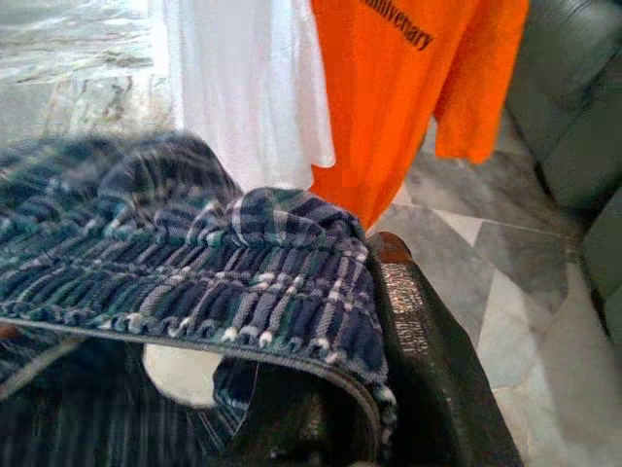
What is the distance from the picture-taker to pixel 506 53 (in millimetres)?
447

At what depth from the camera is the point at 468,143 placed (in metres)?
0.536

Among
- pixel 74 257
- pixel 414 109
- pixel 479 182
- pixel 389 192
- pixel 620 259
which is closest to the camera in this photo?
pixel 74 257

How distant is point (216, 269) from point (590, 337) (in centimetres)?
106.3

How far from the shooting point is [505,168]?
1.157 meters

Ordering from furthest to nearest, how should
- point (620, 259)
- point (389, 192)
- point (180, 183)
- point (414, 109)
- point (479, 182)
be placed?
1. point (479, 182)
2. point (620, 259)
3. point (389, 192)
4. point (414, 109)
5. point (180, 183)

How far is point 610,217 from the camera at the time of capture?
33.86 inches

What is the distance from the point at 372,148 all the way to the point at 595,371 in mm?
711

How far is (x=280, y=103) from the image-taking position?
49.4 cm

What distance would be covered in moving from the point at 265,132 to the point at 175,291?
0.491 m

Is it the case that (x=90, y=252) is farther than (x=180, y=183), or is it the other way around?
(x=180, y=183)

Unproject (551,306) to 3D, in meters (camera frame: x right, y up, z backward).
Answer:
(0.562, -0.181, -0.915)

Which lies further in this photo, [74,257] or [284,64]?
[284,64]

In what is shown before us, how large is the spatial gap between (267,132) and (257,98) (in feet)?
0.157

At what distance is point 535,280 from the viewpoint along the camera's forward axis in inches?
37.36

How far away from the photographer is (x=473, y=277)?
0.943 m

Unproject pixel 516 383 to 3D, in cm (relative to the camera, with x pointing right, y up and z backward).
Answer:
(43.1, -32.5, -82.3)

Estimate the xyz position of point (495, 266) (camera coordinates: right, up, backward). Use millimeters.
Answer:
(452, -90, -965)

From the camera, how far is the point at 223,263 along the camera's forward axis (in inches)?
3.00

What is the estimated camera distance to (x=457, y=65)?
0.503 meters

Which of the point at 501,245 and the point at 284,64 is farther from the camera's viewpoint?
the point at 501,245
